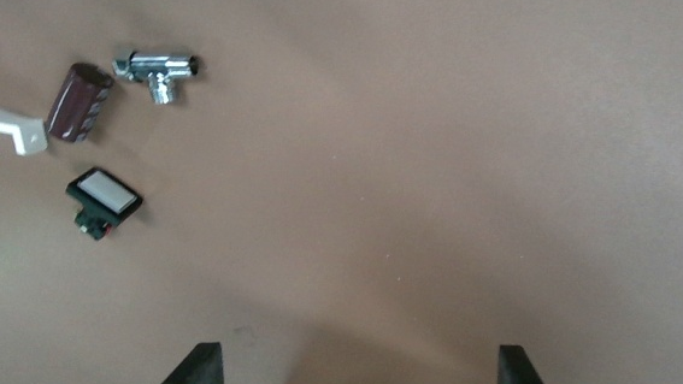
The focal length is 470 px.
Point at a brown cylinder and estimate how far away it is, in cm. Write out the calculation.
Pixel: (80, 101)
Endpoints: (60, 139), (96, 66)
Apparent span = sqrt((96 - 60)^2 + (139 - 66)^2) = 81 px
Real span: about 6.7 cm
Depth = focal length * real span / apparent span = 470 * 6.7 / 81 = 38.9 cm
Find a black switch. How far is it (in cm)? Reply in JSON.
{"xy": [106, 199], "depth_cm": 39.2}
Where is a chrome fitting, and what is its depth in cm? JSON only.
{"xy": [157, 68], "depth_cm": 34.6}
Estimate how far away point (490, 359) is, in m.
0.456
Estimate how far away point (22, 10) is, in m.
0.356
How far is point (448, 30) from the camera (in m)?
0.333
